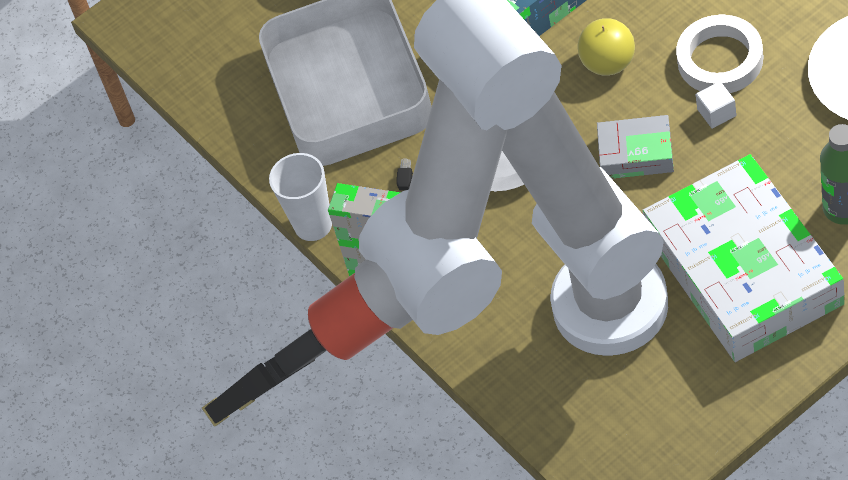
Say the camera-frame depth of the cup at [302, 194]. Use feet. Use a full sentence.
The distance between the lens and the cup at [302, 194] is 11.1 feet.
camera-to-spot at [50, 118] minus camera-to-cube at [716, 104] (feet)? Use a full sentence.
The difference in camera distance, the spot at [50, 118] minus the cube at [716, 104], is 3.9 feet.
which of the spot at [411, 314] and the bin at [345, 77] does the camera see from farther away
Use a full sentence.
Of the spot at [411, 314] and the bin at [345, 77], the more remote from the camera is the bin at [345, 77].
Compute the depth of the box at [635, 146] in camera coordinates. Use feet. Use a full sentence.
Measured from the camera, the box at [635, 146] is 11.0 feet away.
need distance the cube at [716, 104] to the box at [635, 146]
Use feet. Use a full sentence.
The direct distance between the cube at [716, 104] and the box at [635, 146] works out to 0.4 feet.
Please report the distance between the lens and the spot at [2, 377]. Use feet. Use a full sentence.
The distance between the lens and the spot at [2, 377] is 14.0 feet.
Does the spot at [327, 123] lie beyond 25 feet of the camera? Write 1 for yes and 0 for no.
0
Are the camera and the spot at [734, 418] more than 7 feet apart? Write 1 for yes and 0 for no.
1
